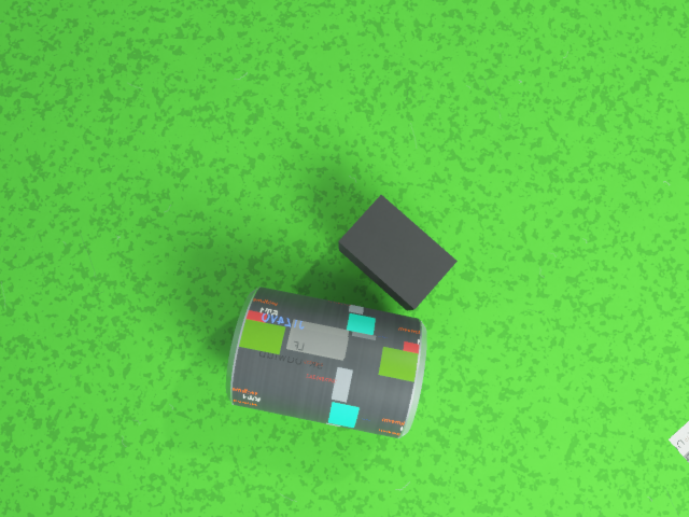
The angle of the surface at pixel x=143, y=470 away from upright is 90°.
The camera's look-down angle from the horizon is 84°.
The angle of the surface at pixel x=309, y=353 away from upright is 83°.
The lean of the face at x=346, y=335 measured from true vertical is 60°.
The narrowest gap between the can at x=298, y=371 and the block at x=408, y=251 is 0.5 cm.
